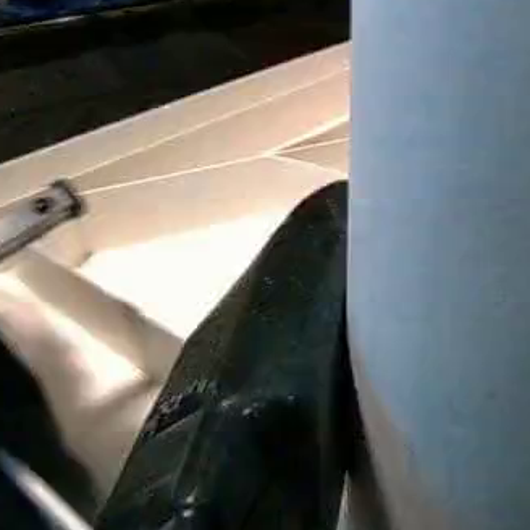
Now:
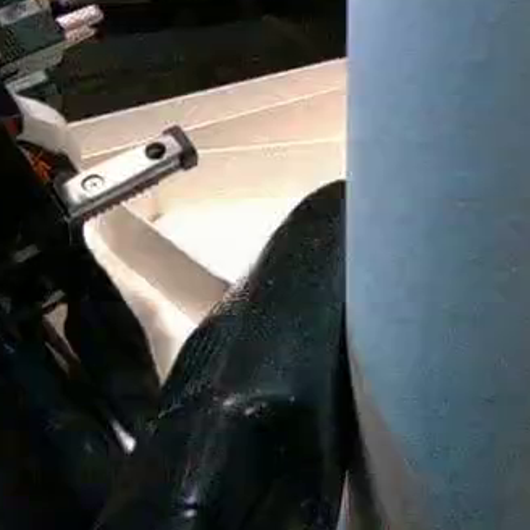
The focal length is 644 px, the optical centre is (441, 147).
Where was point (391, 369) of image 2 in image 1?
moved
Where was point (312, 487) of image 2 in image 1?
on the gripper
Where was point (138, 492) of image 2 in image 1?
on the gripper
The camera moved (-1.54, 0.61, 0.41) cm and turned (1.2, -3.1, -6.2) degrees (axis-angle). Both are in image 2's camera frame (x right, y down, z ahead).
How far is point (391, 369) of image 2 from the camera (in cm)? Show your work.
In image 1: it moved, so can't triangulate
Depth ≈ 6.8 cm
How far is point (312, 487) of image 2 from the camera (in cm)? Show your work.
In image 1: it moves with the camera, so can't triangulate
Depth ≈ 6.5 cm
